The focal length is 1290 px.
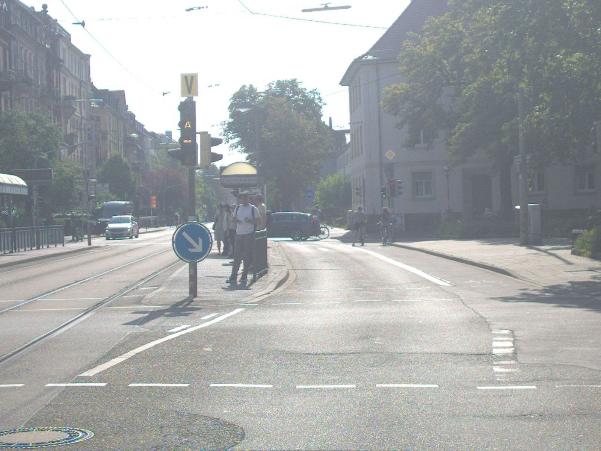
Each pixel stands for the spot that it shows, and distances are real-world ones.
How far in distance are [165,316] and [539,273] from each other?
502 inches

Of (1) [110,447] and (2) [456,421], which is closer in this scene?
(1) [110,447]

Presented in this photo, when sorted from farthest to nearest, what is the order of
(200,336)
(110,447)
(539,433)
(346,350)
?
(200,336) → (346,350) → (539,433) → (110,447)

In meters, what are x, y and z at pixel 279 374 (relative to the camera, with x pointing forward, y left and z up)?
(11.68, 0.19, -1.34)

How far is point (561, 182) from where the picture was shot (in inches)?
2850

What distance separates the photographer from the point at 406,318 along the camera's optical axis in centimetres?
1754

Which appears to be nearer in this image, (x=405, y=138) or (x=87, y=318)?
(x=87, y=318)

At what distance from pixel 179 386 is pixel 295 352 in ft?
9.65

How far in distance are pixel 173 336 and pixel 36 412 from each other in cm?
576

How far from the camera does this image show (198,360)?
12650mm

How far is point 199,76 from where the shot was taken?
21.7m

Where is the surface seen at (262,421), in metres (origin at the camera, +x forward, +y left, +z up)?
(9.15, 0.27, -1.38)

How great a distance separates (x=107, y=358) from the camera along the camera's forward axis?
13002 millimetres

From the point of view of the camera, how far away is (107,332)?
52.0 feet

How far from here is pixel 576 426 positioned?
894cm

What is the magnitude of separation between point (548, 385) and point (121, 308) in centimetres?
1017

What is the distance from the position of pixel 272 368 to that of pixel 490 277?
55.7 ft

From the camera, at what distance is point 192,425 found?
29.1 ft

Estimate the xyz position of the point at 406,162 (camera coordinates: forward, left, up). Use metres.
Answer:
(63.92, -5.29, 3.11)

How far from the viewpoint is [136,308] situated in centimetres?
2002

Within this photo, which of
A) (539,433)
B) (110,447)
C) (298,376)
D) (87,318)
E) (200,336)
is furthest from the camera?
(87,318)

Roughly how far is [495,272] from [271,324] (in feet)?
46.7

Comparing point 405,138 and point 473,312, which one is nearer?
point 473,312
